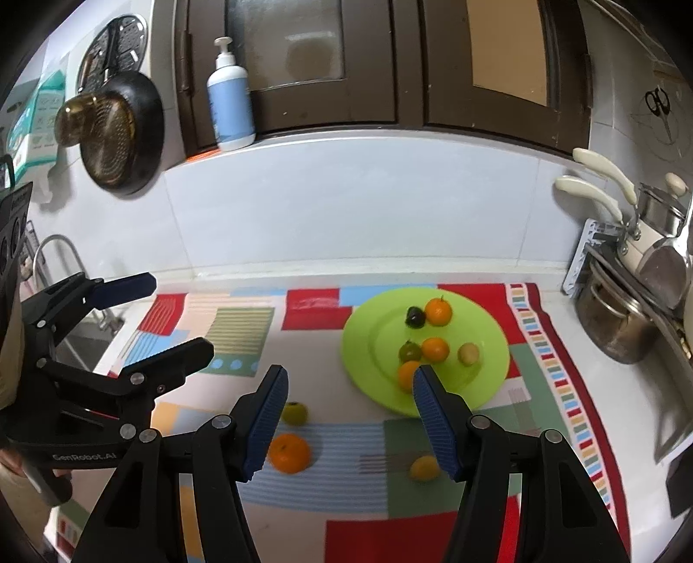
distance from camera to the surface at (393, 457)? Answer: 9.0 inches
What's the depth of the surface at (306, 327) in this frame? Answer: 15.1 inches
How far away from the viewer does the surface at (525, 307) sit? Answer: 15.0 inches
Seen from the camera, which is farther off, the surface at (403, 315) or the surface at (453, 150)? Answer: the surface at (403, 315)
